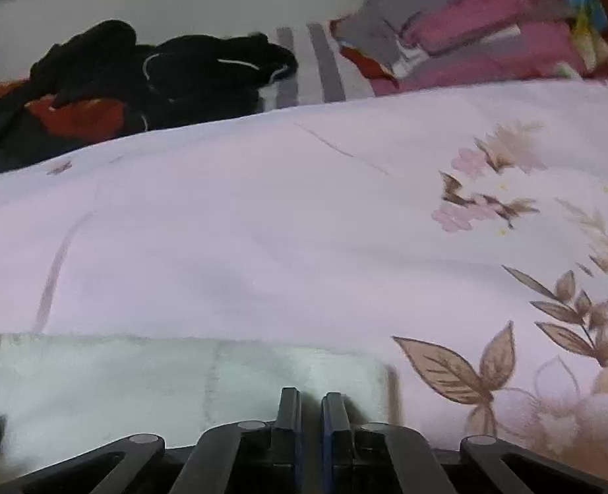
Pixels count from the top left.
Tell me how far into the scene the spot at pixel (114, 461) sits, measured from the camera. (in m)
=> 0.081
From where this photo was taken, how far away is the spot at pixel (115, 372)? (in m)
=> 0.159
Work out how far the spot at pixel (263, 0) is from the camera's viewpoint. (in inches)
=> 62.1
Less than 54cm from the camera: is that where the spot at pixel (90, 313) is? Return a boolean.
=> True
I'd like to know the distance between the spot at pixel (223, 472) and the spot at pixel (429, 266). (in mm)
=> 162
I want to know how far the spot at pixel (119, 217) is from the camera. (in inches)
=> 10.8
